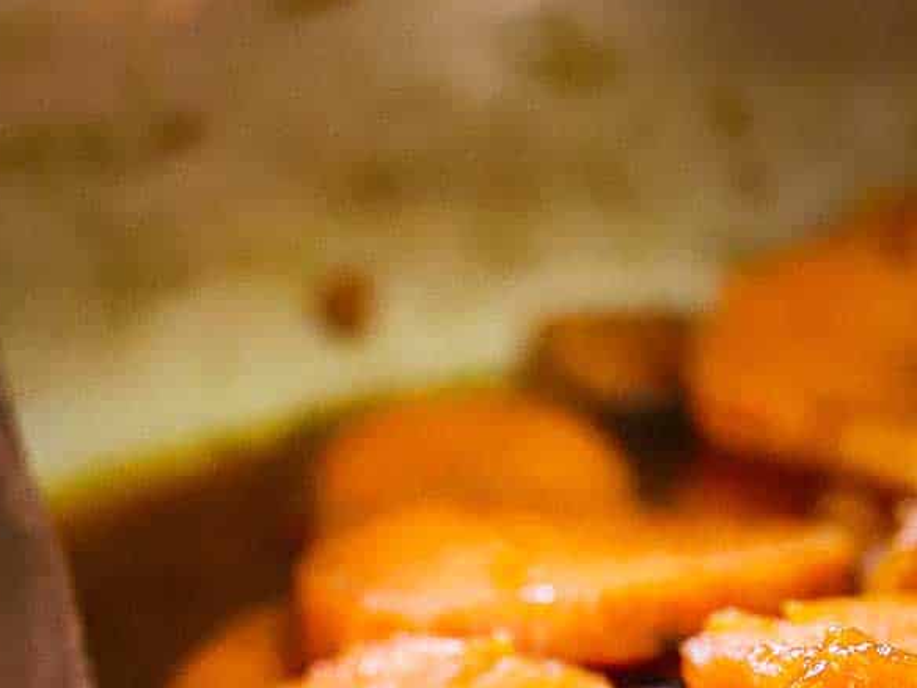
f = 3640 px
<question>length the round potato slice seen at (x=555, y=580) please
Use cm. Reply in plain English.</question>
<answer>I'd put the round potato slice seen at (x=555, y=580) at 6.4 centimeters.</answer>
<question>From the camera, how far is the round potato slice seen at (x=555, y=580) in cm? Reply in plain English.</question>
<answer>Looks like 41.6 centimeters.</answer>
